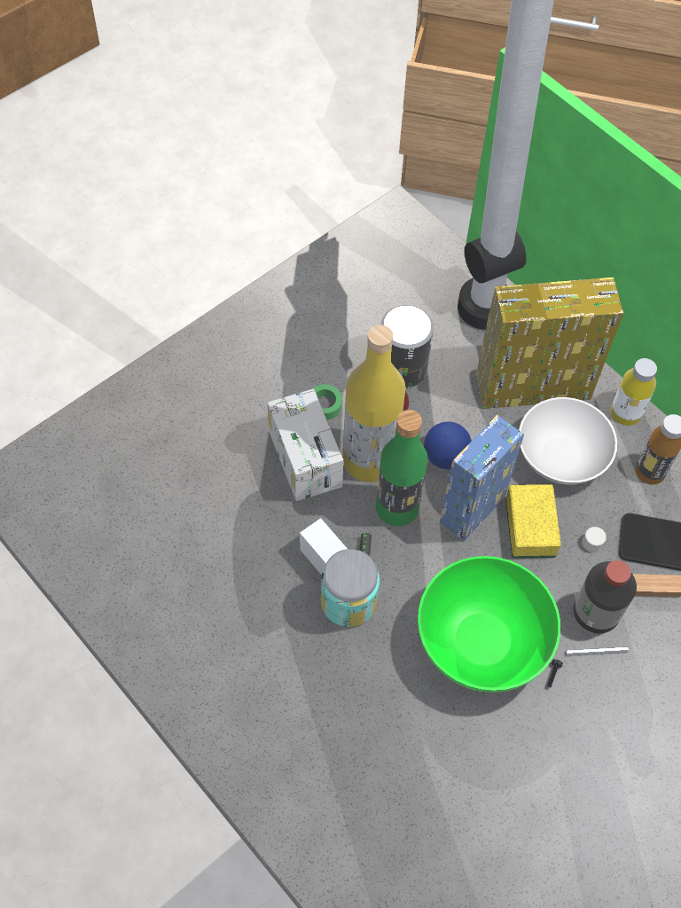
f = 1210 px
distance camera the can at (410,341) Answer: Around 1.67 metres.
Please tell me the depth of the spot at (566,426) as seen from the camera. Answer: Around 1.73 metres.
The can at (410,341) to the bottle at (605,596), how far? Answer: Around 0.44 metres.
How far is the bottle at (605,596) from where the picture was taken? Answer: Around 1.51 metres.
Measure the spot at (257,452) to the spot at (566,426), straight line. Answer: Around 0.44 metres.
